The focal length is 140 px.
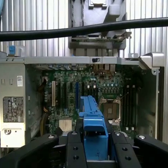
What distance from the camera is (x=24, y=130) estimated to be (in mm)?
337

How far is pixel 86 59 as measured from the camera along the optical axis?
13.12 inches

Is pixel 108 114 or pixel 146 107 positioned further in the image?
pixel 108 114

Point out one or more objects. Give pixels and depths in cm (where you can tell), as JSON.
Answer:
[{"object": "black cable", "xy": [57, 32]}, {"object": "processor socket", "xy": [110, 110], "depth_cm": 49.1}]

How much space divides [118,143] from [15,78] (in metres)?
0.31

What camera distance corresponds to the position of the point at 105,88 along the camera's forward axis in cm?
48.8

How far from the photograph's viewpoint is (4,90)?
0.33 m

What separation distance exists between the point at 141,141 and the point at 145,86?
0.36 metres

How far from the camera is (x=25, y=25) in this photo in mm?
489

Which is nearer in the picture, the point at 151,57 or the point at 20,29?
the point at 151,57

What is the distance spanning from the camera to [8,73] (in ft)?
1.08

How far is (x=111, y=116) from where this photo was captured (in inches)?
19.32

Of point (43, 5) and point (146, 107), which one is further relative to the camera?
point (43, 5)

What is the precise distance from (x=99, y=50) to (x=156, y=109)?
274mm

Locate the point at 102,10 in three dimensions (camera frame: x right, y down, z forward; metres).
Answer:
(0.065, -0.262, 0.488)

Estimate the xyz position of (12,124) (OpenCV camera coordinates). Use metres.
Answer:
(-0.178, 0.100, 0.335)

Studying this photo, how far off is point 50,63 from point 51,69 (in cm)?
12.9

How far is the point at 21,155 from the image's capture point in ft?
0.26
